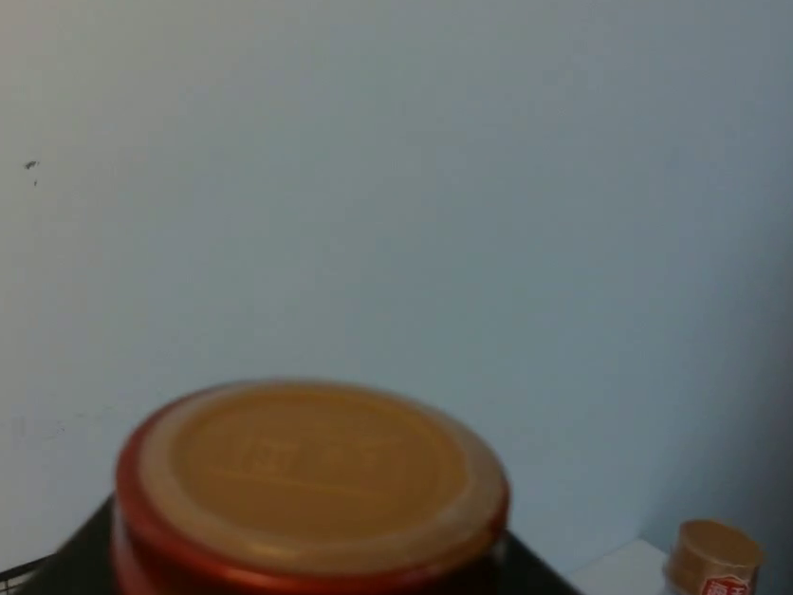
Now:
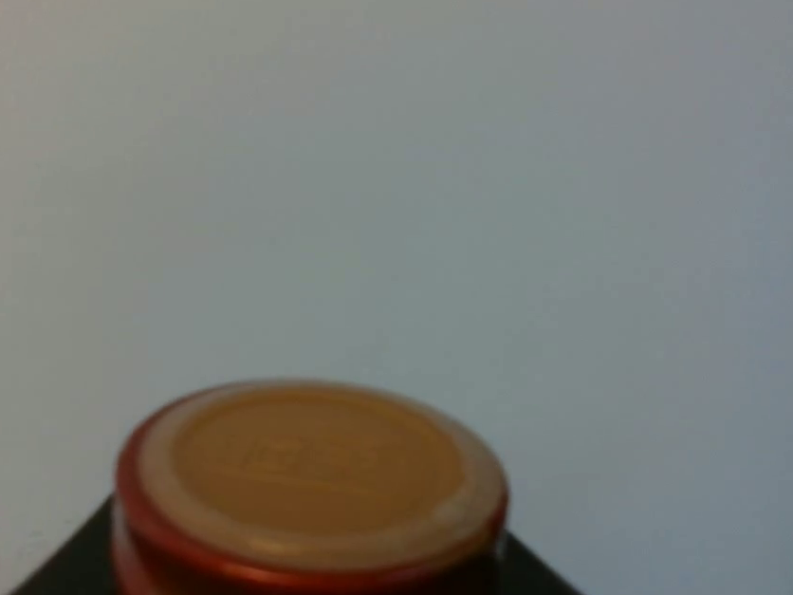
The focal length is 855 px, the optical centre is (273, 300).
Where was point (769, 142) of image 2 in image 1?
[608, 138]
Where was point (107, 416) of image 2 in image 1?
[108, 335]
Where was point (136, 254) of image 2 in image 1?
[129, 220]
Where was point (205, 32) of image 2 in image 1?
[179, 66]
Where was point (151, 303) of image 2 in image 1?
[139, 255]
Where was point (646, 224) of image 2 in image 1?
[509, 200]
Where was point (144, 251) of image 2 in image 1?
[135, 218]
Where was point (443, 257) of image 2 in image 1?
[352, 224]
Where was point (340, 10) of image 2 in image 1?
[274, 48]
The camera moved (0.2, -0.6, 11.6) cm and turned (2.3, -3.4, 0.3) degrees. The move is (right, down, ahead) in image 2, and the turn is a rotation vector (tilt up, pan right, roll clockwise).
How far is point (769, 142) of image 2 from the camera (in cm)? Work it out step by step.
Match in image 1: (608, 138)
Lens distortion: small
Corrected for the turn = (608, 138) rotated by (-2.3, 3.4, -0.3) degrees = (665, 168)
Parallax in x = 665 - 769 = -104 px
Pixels from centre = 665 - 273 = 392 px
Depth = (focal length * move right - pixels from centre * move ahead) / parallax = (855 * 0.2 - 392 * 11.6) / (-104) = (171 - 4547.2) / (-104) = -4376.2 / (-104) = 42.1 cm
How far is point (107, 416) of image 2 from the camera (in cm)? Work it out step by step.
Match in image 1: (108, 335)
Lens distortion: small
Corrected for the turn = (108, 335) rotated by (-2.3, 3.4, -0.3) degrees = (160, 370)
Parallax in x = 160 - 107 = 53 px
Pixels from centre = 160 - 273 = -113 px
Depth = (focal length * move right - pixels from centre * move ahead) / parallax = (855 * 0.2 - (-113) * 11.6) / 53 = (171 - (-1310.8)) / 53 = 1481.8 / 53 = 28.0 cm
